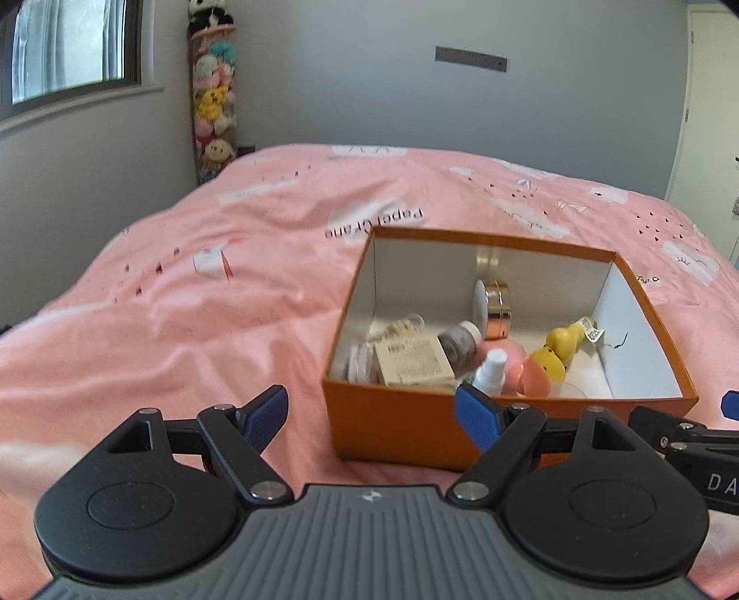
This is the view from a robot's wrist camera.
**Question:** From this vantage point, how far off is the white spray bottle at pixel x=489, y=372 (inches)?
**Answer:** 8.7

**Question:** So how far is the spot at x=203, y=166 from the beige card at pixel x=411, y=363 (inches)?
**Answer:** 80.0

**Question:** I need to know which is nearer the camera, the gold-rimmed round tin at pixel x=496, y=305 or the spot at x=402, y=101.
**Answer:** gold-rimmed round tin at pixel x=496, y=305

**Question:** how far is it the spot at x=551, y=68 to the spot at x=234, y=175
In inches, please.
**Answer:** 75.9

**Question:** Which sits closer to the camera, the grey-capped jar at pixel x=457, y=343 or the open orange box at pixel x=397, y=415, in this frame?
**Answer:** open orange box

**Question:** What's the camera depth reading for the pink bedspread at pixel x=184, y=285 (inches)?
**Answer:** 14.5

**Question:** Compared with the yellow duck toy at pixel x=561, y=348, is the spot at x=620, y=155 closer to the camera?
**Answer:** no

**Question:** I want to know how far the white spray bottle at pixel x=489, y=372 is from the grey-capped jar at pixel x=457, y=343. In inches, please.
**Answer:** 4.7

